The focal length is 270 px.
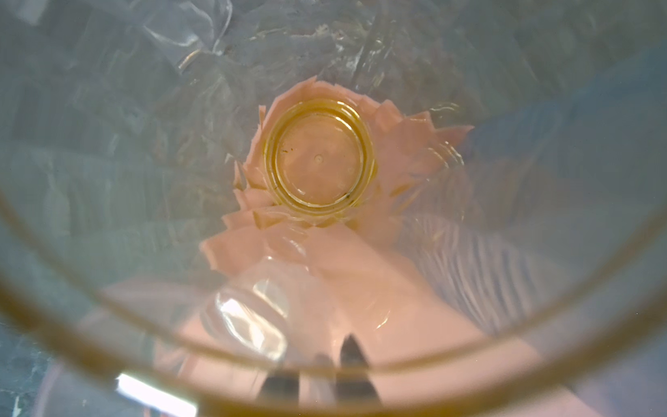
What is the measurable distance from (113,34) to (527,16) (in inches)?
9.67

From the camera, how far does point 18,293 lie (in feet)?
0.495

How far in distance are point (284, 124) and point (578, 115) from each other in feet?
0.571

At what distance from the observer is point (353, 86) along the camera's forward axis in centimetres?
16.4

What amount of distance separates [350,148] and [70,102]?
6.65 inches

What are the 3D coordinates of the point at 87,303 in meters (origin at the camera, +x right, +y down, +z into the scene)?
(-0.149, 0.054, 0.154)

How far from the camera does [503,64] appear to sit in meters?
0.170

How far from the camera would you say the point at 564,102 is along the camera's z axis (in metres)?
0.173

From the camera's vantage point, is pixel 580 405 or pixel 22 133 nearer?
pixel 22 133

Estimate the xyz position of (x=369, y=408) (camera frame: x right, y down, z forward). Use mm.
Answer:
(9, 47, 69)

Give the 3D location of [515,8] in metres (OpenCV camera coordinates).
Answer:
(0.107, -0.110, 0.171)

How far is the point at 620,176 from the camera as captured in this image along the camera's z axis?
0.175 metres

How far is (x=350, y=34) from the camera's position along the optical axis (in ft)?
0.538

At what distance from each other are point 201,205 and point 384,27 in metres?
0.147

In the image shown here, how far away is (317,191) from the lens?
15.9 cm

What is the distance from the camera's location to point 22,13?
0.493 feet

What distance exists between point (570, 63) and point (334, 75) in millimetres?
140

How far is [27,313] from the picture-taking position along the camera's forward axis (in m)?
0.151

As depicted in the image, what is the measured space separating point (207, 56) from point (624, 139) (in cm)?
25.2
